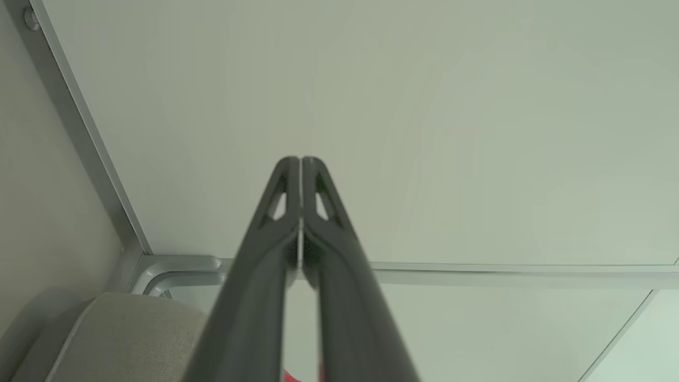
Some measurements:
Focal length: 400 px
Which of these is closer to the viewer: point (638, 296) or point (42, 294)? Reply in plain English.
Pretty sure it's point (42, 294).

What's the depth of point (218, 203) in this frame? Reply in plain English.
About 30.8 inches.

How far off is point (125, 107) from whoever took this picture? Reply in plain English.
25.4 inches from the camera.

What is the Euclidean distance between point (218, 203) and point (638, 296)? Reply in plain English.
About 36.4 inches, straight-line.

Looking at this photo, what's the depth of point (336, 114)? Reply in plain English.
Somewhere near 26.8 inches.

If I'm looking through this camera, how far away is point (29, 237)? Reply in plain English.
I'd say 24.1 inches.

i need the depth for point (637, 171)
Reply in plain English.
Roughly 28.7 inches from the viewpoint.

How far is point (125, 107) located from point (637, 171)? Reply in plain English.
Roughly 35.5 inches.

